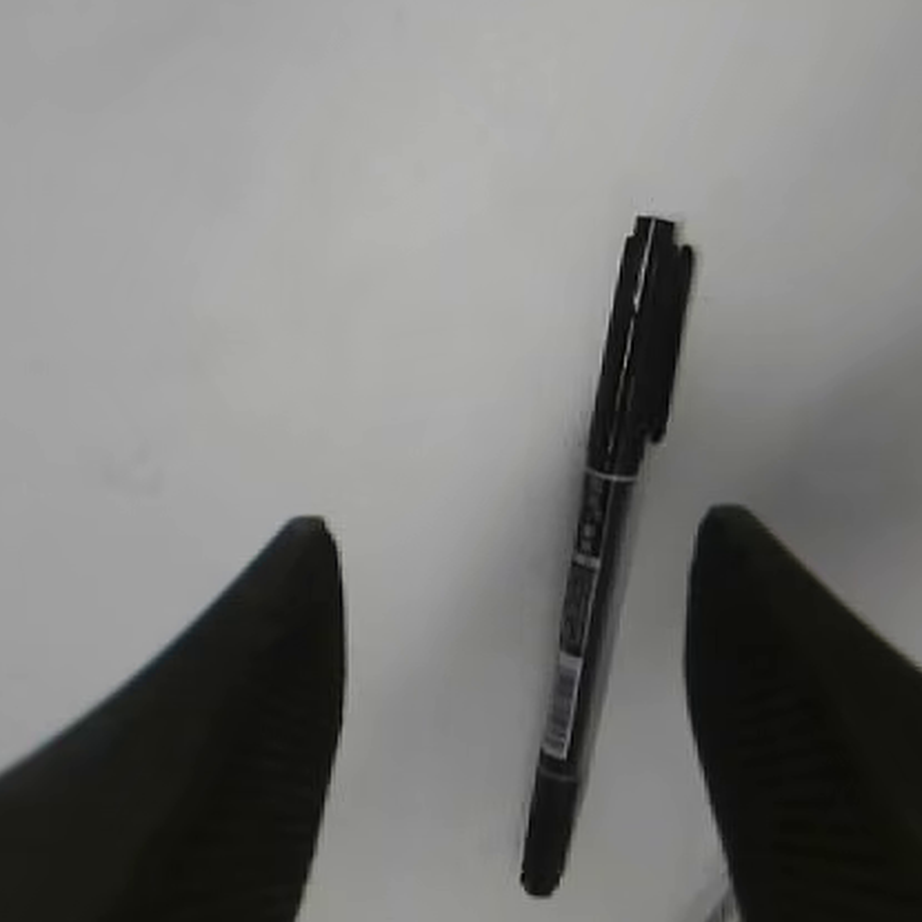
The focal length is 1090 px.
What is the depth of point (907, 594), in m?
0.211
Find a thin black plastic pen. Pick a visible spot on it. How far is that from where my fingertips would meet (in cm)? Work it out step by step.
Where the fingertips would meet: at (518, 599), depth: about 12.1 cm
Thin black plastic pen: at (609, 545), depth: about 20.8 cm
Ahead = object depth - fingertip depth = 20.8 - 12.1 = 8.7 cm
Right of the fingertips: about 1.7 cm
Down from the fingertips: about 0.8 cm
Distance = sqrt(ahead^2 + right^2 + down^2) = sqrt(8.7^2 + 1.7^2 + 0.8^2) = 8.9 cm
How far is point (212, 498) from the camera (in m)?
0.229
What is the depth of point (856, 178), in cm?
20.3
